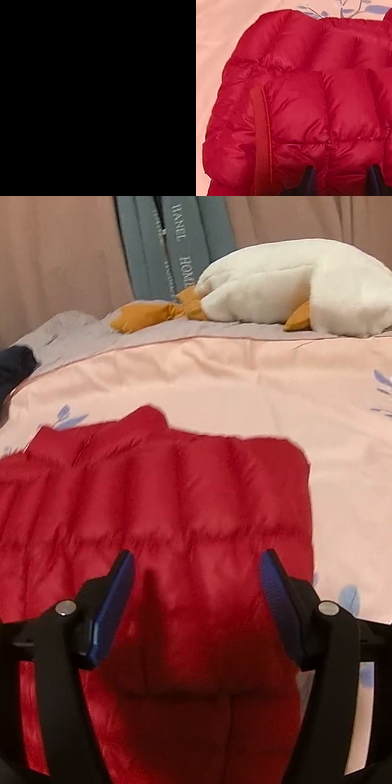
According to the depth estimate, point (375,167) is 99 mm from the camera.
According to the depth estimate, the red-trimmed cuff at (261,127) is 129 mm from the camera.
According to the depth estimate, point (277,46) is 170 mm from the camera.
